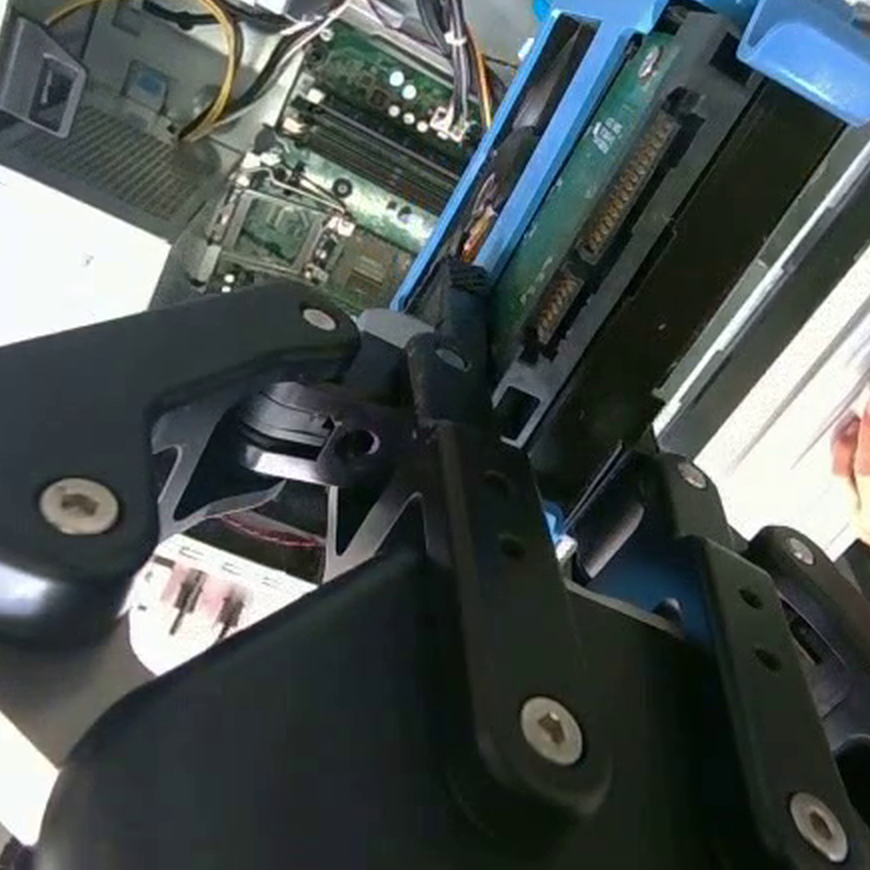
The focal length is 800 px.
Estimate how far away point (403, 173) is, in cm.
45.7
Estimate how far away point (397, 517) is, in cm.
9.9
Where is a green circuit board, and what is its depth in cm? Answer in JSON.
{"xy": [605, 175], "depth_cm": 12.3}
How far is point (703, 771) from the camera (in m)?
0.075
